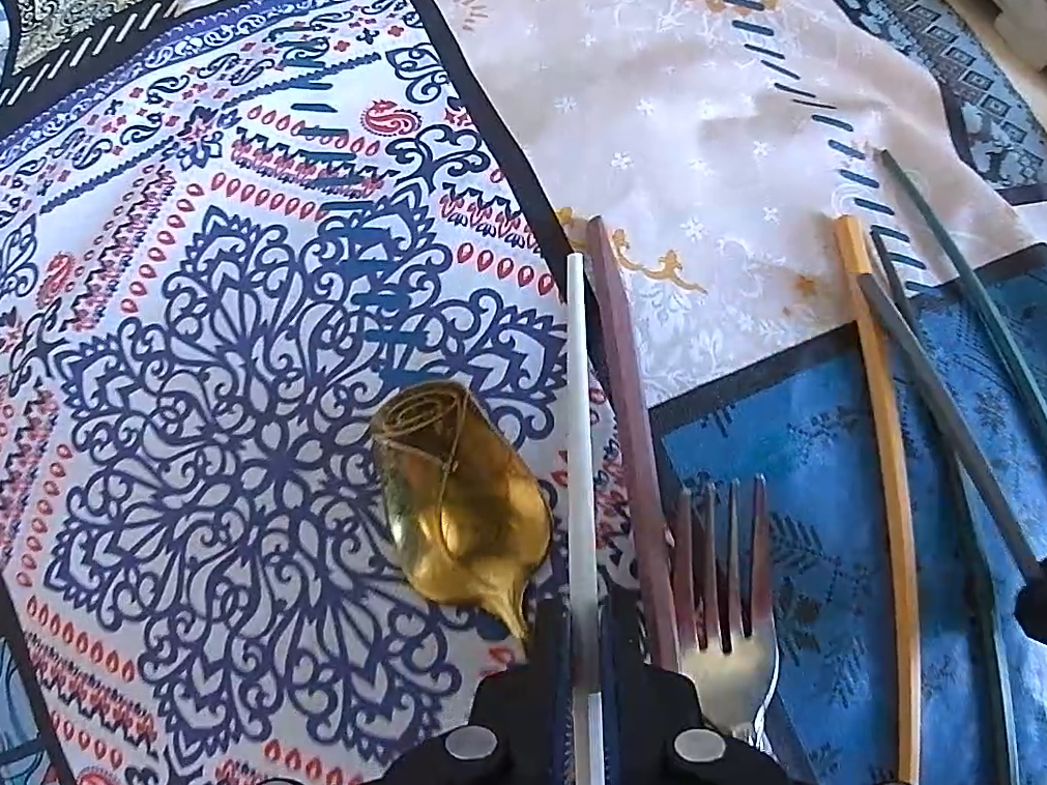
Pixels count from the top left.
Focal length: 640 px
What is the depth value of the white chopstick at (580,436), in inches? The depth is 5.0 inches.
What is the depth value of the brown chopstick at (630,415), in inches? The depth is 5.6 inches.
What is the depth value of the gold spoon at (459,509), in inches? The depth is 4.8 inches.
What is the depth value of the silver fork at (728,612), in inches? The depth is 5.5 inches.
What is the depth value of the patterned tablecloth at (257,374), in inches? The depth is 5.3 inches.
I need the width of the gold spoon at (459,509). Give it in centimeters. I'd estimate 3.3 centimeters.
